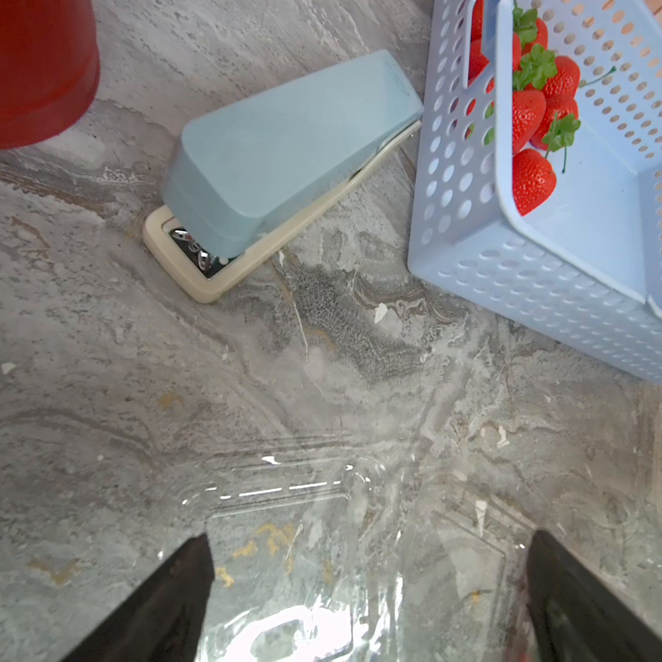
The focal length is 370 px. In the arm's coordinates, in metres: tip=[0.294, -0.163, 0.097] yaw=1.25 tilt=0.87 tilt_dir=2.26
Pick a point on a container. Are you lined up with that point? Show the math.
Container: at (644, 304)
Spot straight below the gripper: (268, 500)
Gap right in the image ~ 0.184 m
Gap up in the image ~ 0.092 m
Image right, in the arm's axes = (cos(yaw), sin(yaw)) = (cos(1.25), sin(1.25)) = (0.315, 0.949)
Image up, in the arm's axes = (-sin(yaw), cos(yaw)) = (-0.949, 0.315)
Move = gap right * image right + gap up * image up = 0.184 * (0.315, 0.949) + 0.092 * (-0.949, 0.315) = (-0.029, 0.204) m
New position = tip + move = (0.294, -0.163) + (-0.029, 0.204) = (0.265, 0.041) m
Distance to move = sqrt((-0.029)**2 + 0.204**2) = 0.206 m
Lined up (within 0.02 m)? 0.206 >= 0.02, so no
